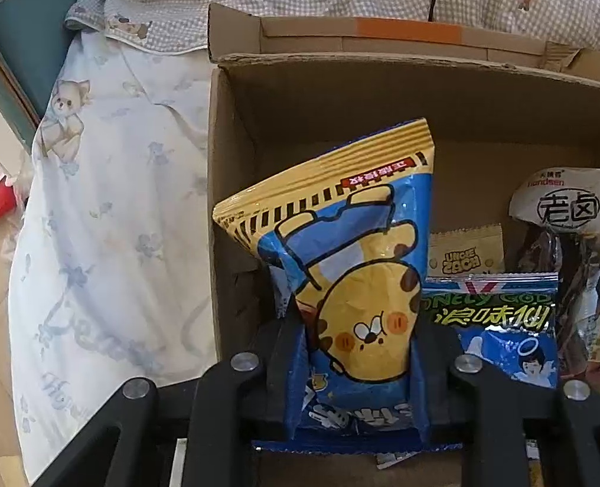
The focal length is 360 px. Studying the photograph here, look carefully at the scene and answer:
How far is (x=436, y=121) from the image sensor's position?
19.0 cm

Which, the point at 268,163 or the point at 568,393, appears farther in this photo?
the point at 268,163

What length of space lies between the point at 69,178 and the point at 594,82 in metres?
0.41

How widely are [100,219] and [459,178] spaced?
0.28m

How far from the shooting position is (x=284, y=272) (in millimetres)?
99

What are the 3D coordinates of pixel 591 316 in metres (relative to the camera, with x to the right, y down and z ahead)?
(0.169, 0.050, 0.162)

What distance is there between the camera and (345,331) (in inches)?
3.72

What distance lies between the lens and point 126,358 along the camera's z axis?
0.23m

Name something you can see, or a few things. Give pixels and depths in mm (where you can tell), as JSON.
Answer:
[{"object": "open cardboard box", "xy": [234, 154]}, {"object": "blue packet", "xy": [506, 332], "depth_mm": 147}]

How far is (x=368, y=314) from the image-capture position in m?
0.09

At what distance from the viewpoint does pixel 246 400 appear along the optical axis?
0.08m

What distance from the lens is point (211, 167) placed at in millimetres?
126

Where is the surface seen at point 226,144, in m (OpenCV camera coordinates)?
(-0.030, -0.039, 0.141)

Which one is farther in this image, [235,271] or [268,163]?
[268,163]

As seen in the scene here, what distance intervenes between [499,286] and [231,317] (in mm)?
137

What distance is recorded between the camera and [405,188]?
97 millimetres

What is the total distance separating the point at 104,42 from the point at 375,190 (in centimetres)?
47.4
